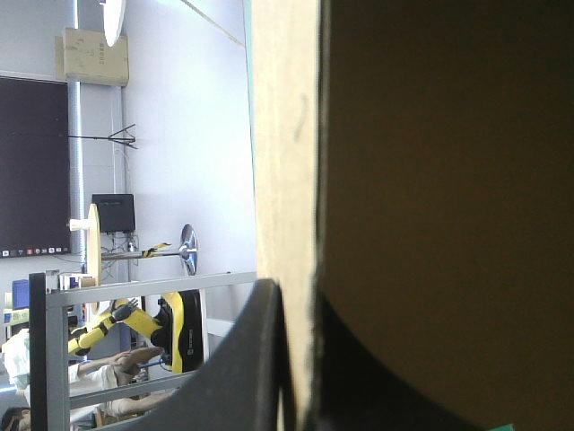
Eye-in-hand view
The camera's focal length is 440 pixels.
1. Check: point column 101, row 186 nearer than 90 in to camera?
no
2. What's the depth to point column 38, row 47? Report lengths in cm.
442.5 cm
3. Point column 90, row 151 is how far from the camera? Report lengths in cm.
439.1 cm
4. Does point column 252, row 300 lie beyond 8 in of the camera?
no
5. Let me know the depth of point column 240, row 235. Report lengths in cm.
229.4 cm
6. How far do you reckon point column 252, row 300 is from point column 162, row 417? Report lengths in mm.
42 mm
